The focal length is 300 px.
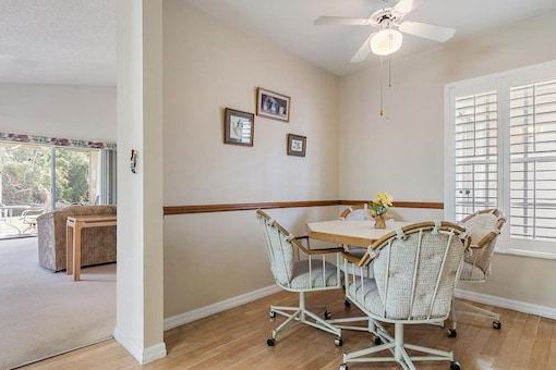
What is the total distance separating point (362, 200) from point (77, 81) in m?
6.59

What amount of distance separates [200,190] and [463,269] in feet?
7.32

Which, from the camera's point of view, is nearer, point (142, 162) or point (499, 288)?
point (142, 162)

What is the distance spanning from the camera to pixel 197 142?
2.60m

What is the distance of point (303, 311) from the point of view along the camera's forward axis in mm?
2304

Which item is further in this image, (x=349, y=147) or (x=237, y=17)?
(x=349, y=147)

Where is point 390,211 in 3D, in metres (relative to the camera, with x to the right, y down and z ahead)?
(1.35, 0.32, 3.49)

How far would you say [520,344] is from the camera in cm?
205

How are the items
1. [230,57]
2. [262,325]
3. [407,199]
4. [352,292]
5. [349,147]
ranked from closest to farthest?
[352,292] < [262,325] < [230,57] < [407,199] < [349,147]

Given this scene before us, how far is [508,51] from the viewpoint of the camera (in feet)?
9.11

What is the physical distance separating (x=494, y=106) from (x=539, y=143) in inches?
20.0

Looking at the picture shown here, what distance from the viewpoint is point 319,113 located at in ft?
12.5

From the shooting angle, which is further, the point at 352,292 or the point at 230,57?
the point at 230,57

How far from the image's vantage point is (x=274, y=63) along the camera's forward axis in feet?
10.7

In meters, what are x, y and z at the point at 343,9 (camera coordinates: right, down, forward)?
(0.57, -1.50, 2.57)

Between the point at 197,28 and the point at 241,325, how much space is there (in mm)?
2568

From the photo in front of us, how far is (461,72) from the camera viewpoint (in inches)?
120

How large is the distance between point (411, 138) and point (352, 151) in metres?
0.78

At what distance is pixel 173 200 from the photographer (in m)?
2.44

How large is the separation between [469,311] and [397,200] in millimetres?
1323

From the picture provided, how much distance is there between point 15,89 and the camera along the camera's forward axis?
6.41 metres

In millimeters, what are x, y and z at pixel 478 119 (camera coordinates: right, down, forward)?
(1968, -643, 2902)

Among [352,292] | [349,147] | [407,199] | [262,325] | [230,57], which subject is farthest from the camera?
[349,147]
